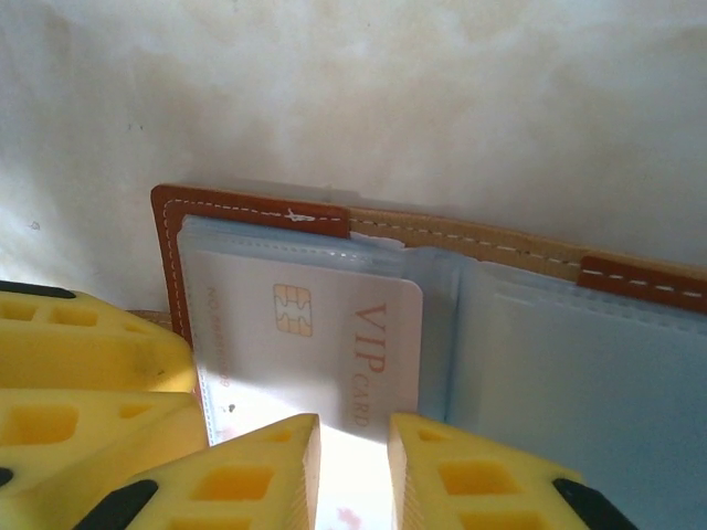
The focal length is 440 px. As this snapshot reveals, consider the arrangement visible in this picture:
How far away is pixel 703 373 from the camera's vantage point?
6.7cm

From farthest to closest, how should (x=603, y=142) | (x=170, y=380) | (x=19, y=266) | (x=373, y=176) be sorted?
(x=19, y=266) → (x=170, y=380) → (x=373, y=176) → (x=603, y=142)

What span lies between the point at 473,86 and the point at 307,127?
0.03 metres

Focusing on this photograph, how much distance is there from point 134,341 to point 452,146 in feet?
0.28

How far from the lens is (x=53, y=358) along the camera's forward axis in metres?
0.10

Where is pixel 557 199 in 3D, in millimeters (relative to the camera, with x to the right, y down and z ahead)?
(34, -12, 72)

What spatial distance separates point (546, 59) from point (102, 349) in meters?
0.11

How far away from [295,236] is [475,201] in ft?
0.12

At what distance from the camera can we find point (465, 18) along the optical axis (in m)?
0.07

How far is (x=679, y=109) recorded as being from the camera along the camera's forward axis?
61 mm

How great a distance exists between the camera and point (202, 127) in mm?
103

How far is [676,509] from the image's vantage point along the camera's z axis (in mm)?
76

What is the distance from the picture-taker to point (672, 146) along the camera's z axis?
0.205 ft

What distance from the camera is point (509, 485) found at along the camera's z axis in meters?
0.07

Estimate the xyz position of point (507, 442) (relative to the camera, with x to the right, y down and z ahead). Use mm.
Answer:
(30, 34, 84)

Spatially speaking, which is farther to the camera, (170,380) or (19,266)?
(19,266)

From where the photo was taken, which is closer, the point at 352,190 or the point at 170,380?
the point at 352,190

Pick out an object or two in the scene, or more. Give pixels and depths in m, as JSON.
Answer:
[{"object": "pale credit card marked VIP", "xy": [333, 343], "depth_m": 0.092}]
